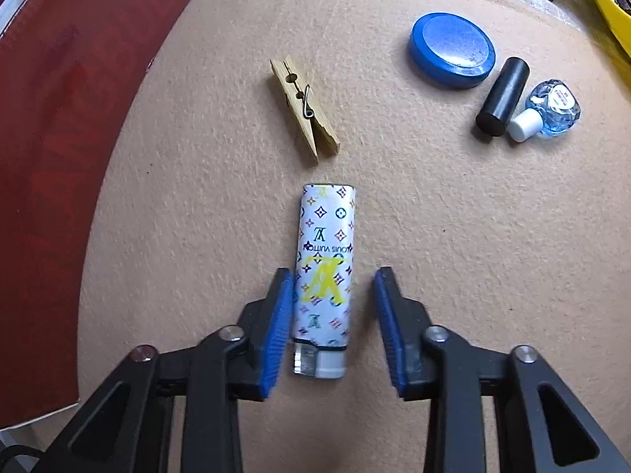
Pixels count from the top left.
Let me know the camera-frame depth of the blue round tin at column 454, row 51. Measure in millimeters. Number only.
137
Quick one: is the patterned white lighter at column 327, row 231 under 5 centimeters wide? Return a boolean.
True
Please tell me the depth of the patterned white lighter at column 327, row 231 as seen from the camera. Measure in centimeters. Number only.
12.1
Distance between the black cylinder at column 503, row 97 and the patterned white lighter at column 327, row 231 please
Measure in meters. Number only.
0.111
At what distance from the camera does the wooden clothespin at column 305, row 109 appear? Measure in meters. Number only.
0.132
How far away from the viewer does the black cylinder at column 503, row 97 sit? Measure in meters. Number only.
0.130
